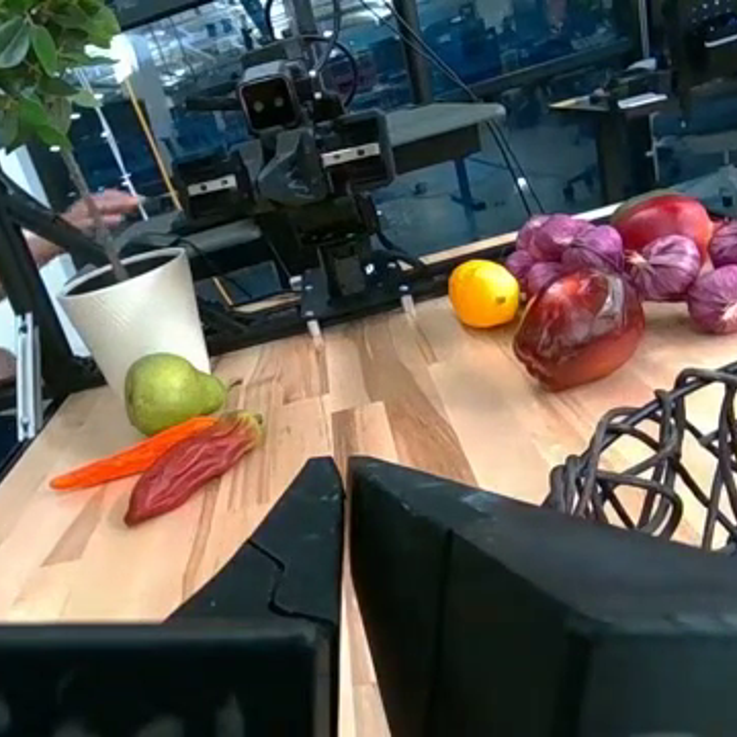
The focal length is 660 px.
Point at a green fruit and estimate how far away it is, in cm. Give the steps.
Position in the image: (175, 392)
Endpoints: (126, 404), (207, 375)
Span in pixels = √((207 − 126)² + (404 − 375)²) = 86 px
Physical span ≈ 7.5 cm
Distance = focal length × physical span / span in pixels = 660 × 7.5 / 86 = 57.6 cm
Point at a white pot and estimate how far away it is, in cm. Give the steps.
Position in the image: (134, 318)
Endpoints: (82, 339), (196, 306)
Span in pixels = √((196 − 82)² + (339 − 306)²) = 119 px
Physical span ≈ 11.2 cm
Distance = focal length × physical span / span in pixels = 660 × 11.2 / 119 = 62.1 cm
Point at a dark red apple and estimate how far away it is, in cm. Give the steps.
Position in the image: (580, 334)
Endpoints: (528, 373), (630, 287)
Span in pixels = √((630 − 528)² + (373 − 287)²) = 133 px
Physical span ≈ 9.0 cm
Distance = focal length × physical span / span in pixels = 660 × 9.0 / 133 = 44.7 cm
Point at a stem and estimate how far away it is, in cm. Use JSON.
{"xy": [70, 160], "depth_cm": 58.8}
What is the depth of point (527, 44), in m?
3.475
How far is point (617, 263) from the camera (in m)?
0.526
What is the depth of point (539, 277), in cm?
58.8
